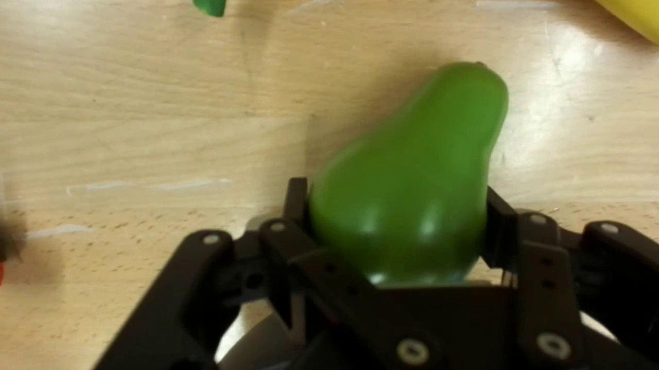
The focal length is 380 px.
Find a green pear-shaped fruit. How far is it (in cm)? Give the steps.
Position in the image: (411, 177)
Opposite edges: (334, 157), (487, 184)
Span in pixels = sqrt((487 - 334)**2 + (184 - 157)**2) = 155 px
Actual span ~ 5.4 cm
Distance = focal length * actual span / span in pixels = 380 * 5.4 / 155 = 13.2 cm
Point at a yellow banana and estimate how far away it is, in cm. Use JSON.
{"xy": [636, 15], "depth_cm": 13.5}
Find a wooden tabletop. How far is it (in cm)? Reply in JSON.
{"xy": [154, 139], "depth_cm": 17.0}
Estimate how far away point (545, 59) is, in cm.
15.2
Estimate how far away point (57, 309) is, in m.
0.214
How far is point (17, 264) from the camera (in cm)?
20.2
